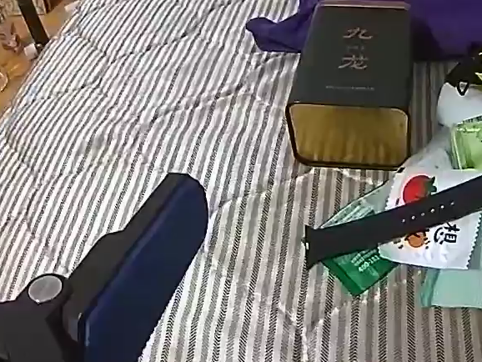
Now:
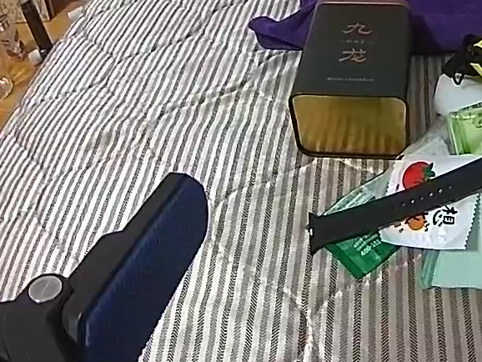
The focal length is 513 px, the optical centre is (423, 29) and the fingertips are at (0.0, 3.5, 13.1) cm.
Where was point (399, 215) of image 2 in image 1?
[398, 231]
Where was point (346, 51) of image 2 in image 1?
[346, 57]
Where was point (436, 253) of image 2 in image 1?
[437, 271]
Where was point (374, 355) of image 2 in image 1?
out of view
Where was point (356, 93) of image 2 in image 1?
[355, 102]
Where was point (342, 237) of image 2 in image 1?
[339, 252]
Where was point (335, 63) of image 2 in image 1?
[335, 70]
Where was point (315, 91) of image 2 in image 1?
[313, 100]
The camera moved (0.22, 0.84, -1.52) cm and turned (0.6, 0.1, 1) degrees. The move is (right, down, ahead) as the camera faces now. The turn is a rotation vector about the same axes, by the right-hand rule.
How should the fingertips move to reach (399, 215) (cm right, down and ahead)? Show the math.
Match in image 1: (398, 231)
Lens distortion: too large to triangulate
Depth by eye ≈ 29.9 cm
Right of the camera ≈ -1.5 cm
Down from the camera ≈ 11.4 cm
Offset = (right, down, depth) - fingertips = (-1.5, 11.4, 29.9) - (0.0, 3.5, 13.1) = (-1.5, 7.9, 16.8) cm
Between the fingers? no
